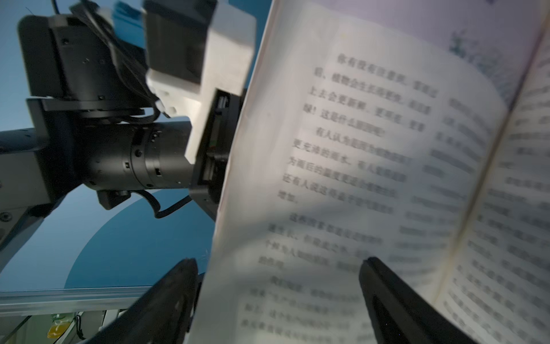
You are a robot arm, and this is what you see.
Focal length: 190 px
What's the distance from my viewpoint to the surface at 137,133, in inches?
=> Roughly 5.8 in
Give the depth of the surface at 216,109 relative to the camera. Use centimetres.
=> Roughly 12.0 cm
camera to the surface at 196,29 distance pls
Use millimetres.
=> Roughly 85 mm
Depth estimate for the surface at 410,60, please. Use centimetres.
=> Roughly 10.1 cm
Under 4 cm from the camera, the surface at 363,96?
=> No
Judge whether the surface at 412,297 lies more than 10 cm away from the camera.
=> No
